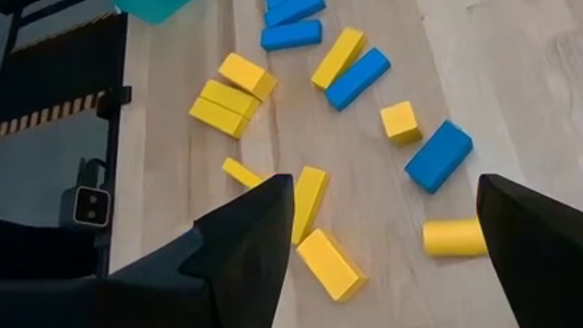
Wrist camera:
To help someone find the short yellow block seen at (244,72), should I tell them to look right of the blue block seen at (433,164) in the image?
no
Rotate this picture by 180°. Which side is the short yellow block seen at (244,72) on relative to the blue block seen at (433,164), left or right?
right
A curtain is lowered over the photo from its top edge. Which of the short yellow block seen at (244,72) or the blue block seen at (433,164) gets covered first?
the short yellow block
